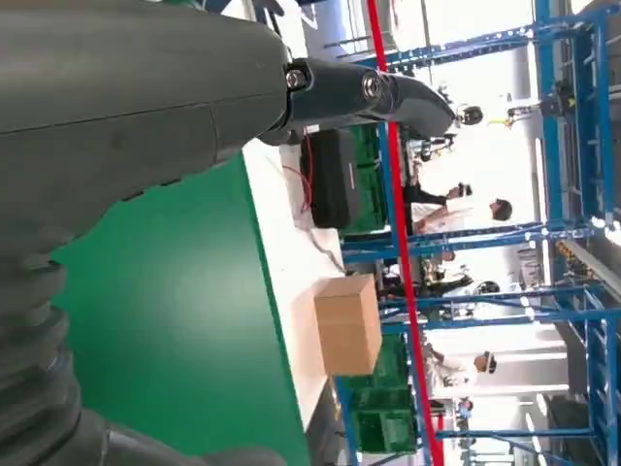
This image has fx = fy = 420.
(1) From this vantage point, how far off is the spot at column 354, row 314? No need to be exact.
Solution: around 102 cm
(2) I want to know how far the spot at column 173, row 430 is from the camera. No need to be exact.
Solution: around 50 cm
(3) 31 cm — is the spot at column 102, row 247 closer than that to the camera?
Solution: no
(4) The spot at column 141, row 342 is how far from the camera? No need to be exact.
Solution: around 47 cm
